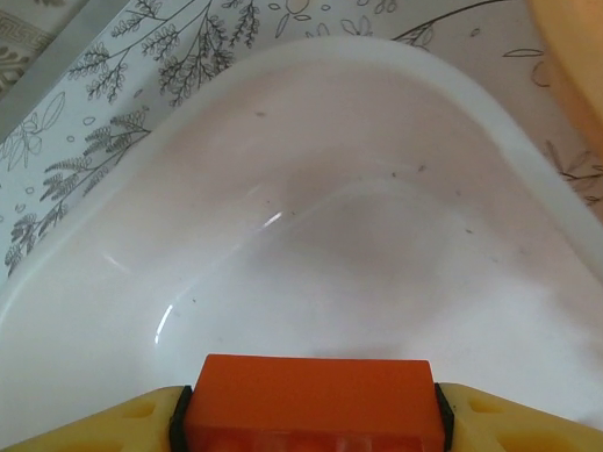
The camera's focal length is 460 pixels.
As for the orange oblong plastic brick at (309, 407) and pixel (91, 171), the farther away is pixel (91, 171).
Pixel (23, 238) appears at a camera distance of 9 in.
Between pixel (251, 268) and pixel (578, 181), the nearer to the camera turns out to be pixel (578, 181).
From where the picture was taken, the white rounded-rectangular plastic tub at (105, 273) is about 5 in away.
Checking pixel (243, 262) against pixel (443, 315), the farther from the camera turns out to be pixel (243, 262).
